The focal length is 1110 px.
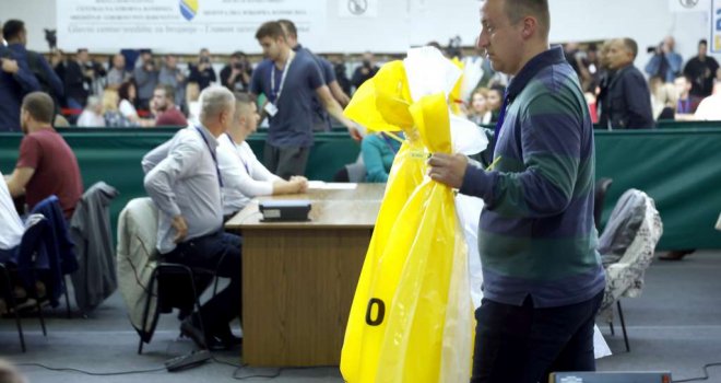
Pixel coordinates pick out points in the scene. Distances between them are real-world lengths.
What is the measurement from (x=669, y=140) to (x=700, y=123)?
1.73 meters

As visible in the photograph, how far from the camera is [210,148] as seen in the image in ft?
17.9

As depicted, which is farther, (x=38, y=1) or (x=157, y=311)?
(x=38, y=1)

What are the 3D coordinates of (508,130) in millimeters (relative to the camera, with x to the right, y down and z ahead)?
(326, -134, 2443)

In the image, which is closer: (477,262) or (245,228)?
(477,262)

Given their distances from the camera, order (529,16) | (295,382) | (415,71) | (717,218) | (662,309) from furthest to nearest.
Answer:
1. (717,218)
2. (662,309)
3. (295,382)
4. (415,71)
5. (529,16)

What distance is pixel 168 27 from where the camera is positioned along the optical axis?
388 inches

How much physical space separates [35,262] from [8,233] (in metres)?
0.20

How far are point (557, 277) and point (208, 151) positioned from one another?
327 cm

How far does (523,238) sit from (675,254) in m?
6.18

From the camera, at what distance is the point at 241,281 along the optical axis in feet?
17.5

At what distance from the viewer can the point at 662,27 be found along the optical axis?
690 inches

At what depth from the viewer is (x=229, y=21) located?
9.93 metres

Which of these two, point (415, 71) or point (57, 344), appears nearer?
point (415, 71)

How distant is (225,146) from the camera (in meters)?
5.90

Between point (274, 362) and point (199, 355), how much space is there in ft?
1.22

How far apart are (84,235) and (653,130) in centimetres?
400

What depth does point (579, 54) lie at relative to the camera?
1697 cm

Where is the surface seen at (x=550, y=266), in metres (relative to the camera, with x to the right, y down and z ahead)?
(0.41, 0.16, 2.41)

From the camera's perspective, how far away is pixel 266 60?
26.0 feet

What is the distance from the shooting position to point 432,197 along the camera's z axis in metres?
3.00

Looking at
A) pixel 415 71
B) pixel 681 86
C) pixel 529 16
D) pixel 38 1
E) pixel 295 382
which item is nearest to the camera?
pixel 529 16

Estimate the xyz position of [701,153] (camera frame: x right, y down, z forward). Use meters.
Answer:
(2.39, -0.26, 7.75)
